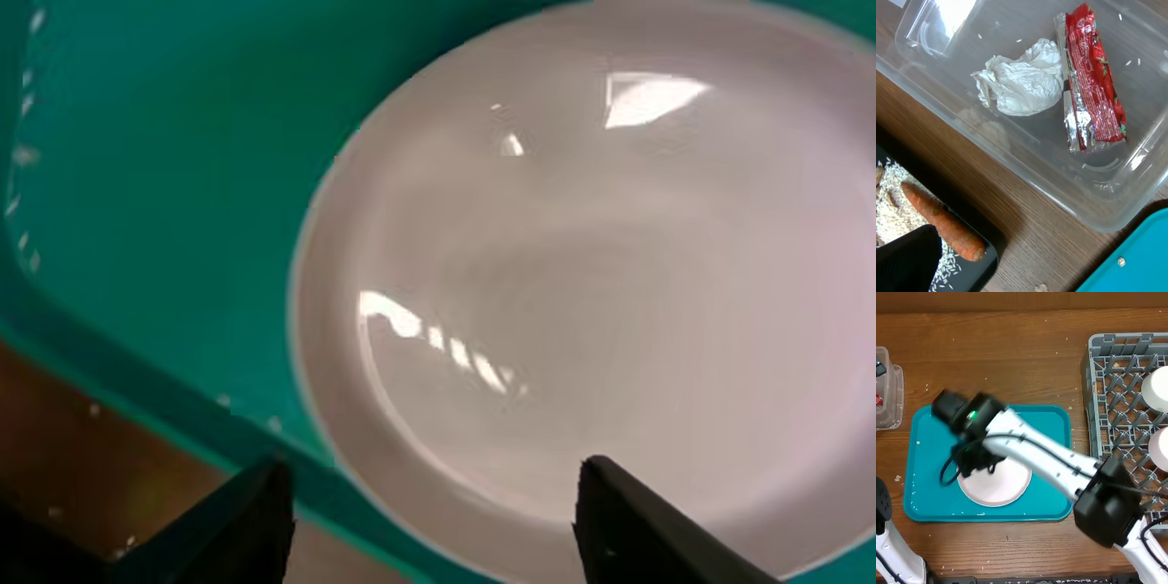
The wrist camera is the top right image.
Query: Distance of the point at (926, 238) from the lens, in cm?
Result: 9.3 cm.
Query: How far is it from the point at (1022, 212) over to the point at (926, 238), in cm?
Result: 22.6 cm.
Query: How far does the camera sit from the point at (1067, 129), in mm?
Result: 245 mm.
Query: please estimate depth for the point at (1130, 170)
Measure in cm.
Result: 27.0 cm.
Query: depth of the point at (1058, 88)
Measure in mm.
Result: 253 mm.
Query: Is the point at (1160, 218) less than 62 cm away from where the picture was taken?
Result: Yep.
